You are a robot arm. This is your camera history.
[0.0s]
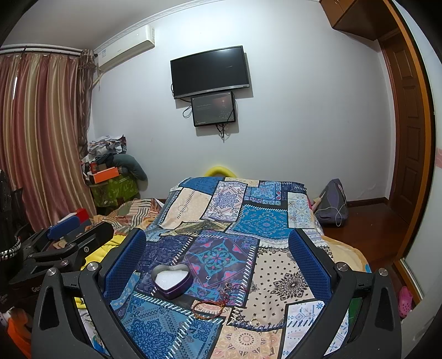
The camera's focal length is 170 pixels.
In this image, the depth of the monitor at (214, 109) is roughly 57.6 inches.
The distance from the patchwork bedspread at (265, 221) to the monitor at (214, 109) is 44.9 inches.
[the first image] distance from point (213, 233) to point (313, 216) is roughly 21.2 inches
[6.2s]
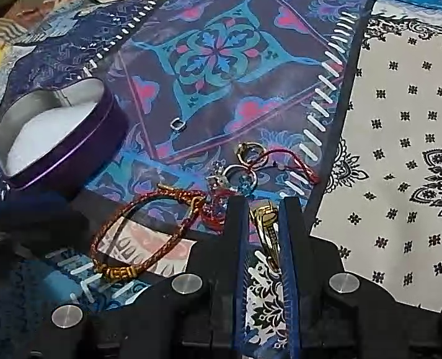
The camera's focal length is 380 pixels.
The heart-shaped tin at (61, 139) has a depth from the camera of 8.9 inches.
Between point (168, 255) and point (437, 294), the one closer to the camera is point (437, 294).
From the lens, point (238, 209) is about 4.5 inches away.
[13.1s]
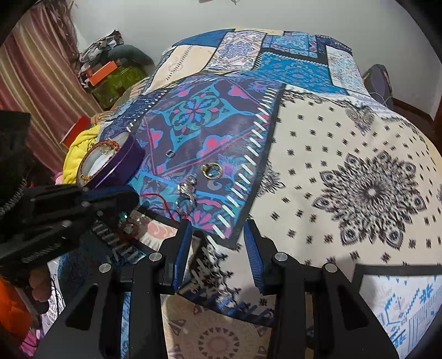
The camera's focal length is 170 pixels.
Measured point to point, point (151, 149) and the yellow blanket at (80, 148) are 17.7 inches apart.
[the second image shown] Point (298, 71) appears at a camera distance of 10.0 inches.
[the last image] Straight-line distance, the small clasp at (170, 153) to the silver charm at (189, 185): 2.1 inches.
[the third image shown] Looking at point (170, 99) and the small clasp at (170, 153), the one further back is point (170, 99).
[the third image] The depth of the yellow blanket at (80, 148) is 17.4 inches.
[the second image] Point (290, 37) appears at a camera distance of 10.7 inches.
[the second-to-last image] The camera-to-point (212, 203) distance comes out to 9.0 inches.
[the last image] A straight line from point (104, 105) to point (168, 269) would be 78.2 inches long.
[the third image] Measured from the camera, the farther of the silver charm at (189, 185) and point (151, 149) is point (151, 149).
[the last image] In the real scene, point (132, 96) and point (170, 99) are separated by 36.8 inches, point to point.
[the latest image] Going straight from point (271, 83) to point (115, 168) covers 9.5 inches.
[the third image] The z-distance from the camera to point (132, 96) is 36.4 inches.
